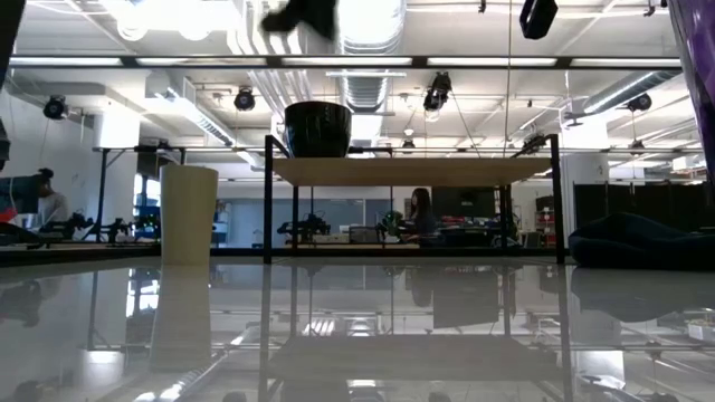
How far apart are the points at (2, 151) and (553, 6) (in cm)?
64.9
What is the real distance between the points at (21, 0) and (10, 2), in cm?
1.7
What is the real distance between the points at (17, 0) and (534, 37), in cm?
60.7
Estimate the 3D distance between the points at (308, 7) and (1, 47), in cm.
36.2
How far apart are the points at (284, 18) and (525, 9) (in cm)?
31.4
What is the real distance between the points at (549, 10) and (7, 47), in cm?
61.9
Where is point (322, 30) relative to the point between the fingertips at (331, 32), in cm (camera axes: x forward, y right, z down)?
-1.8, -1.3, 0.5
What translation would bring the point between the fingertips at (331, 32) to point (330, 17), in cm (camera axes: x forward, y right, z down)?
-1.8, 0.0, -1.7
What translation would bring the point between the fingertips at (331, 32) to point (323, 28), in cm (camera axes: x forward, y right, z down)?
-2.6, -1.0, 0.5
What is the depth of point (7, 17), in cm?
40.8
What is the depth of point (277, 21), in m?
0.484
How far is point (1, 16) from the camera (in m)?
0.401
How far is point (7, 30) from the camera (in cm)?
41.1
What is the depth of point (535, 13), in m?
0.423
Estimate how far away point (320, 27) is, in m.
0.568
